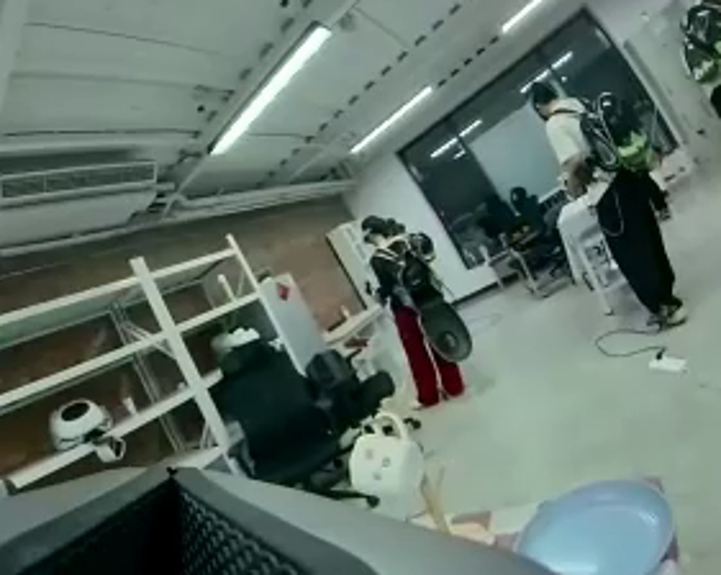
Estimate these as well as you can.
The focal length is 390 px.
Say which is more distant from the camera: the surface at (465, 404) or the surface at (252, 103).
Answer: The surface at (465, 404).
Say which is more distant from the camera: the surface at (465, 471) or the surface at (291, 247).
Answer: The surface at (291, 247).
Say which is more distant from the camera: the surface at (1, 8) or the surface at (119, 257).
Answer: The surface at (119, 257).
